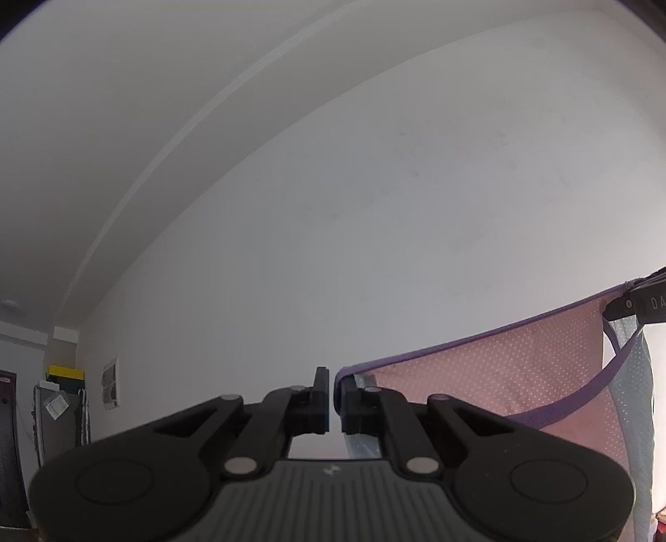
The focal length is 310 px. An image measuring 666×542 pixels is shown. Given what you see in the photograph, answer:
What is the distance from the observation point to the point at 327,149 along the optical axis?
3.524ft

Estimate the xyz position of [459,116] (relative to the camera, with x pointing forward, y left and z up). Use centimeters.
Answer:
(81.5, -40.9, 60.4)

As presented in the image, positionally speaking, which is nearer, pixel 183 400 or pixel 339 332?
pixel 339 332

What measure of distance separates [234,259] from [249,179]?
38.8 centimetres

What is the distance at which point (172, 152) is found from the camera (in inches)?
48.36

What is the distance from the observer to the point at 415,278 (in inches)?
31.44

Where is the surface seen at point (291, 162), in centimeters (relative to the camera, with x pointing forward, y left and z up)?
(116.1, 16.8, 56.5)

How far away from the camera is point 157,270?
5.226 ft

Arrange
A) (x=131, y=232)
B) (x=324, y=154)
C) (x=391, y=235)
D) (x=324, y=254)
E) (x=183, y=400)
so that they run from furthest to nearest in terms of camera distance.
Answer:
(x=131, y=232)
(x=183, y=400)
(x=324, y=154)
(x=324, y=254)
(x=391, y=235)

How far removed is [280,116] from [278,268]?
698mm

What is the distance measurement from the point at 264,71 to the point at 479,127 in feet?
2.733

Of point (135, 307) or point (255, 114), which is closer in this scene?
point (255, 114)

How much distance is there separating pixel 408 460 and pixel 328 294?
2.864 feet

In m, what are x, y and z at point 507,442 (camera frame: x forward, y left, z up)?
(0.065, -0.045, -0.036)

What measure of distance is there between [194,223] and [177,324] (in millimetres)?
528

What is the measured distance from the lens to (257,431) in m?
0.074

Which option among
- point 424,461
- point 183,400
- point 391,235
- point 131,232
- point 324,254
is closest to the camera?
point 424,461

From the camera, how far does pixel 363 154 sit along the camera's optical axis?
97.9cm

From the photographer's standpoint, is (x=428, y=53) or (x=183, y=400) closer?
(x=428, y=53)

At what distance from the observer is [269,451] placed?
0.217ft

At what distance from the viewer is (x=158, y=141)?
1161 millimetres

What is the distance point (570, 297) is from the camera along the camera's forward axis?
57.5cm

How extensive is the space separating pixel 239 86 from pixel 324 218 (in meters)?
0.702
